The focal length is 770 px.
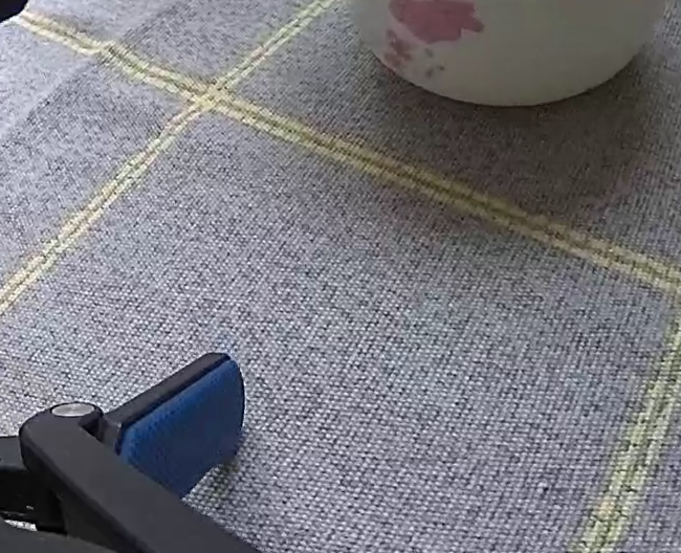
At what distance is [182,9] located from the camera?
251mm

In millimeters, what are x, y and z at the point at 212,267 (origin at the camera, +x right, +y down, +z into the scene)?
(-31, -2, 185)

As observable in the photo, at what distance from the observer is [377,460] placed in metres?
0.151

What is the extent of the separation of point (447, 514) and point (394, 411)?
0.025 m

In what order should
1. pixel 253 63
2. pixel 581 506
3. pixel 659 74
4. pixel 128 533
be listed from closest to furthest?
pixel 128 533
pixel 581 506
pixel 659 74
pixel 253 63

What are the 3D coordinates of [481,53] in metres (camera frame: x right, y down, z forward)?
(0.032, -0.052, 0.175)

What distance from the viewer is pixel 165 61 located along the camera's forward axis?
237 millimetres

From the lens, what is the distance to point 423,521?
14.2 cm

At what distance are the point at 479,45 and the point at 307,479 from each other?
0.103 metres

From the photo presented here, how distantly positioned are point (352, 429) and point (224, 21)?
15.2 cm

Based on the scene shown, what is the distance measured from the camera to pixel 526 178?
19.1cm

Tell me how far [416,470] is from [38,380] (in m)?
0.088

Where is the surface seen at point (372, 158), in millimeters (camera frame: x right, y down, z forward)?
(8, -30, 201)

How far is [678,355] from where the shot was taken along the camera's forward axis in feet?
0.508

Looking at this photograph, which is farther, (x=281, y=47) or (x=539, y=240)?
(x=281, y=47)

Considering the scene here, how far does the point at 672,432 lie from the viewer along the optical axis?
0.145 meters

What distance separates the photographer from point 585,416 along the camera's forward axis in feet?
0.492

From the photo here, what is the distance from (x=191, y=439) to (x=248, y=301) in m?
0.062

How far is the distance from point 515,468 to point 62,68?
190 millimetres

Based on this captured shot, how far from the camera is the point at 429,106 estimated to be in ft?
0.692

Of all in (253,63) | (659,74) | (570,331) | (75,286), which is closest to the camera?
(570,331)

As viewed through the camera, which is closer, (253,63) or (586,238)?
(586,238)
